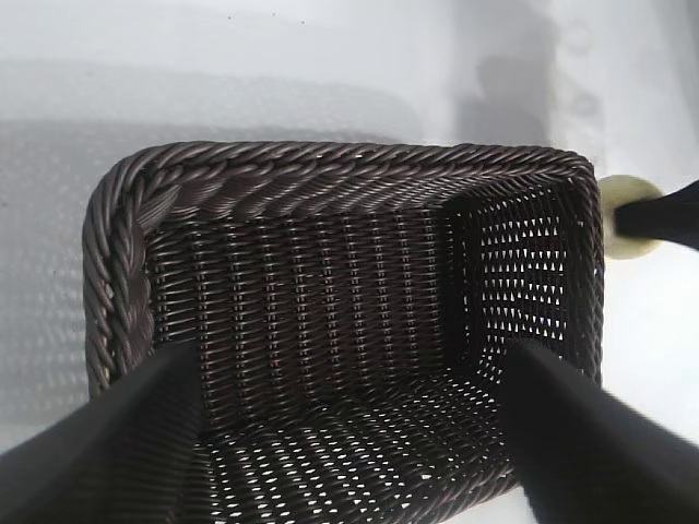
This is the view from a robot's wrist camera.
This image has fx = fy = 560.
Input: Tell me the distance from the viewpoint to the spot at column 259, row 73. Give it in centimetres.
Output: about 33cm
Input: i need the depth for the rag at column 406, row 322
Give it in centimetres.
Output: not visible
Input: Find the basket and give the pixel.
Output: column 273, row 179
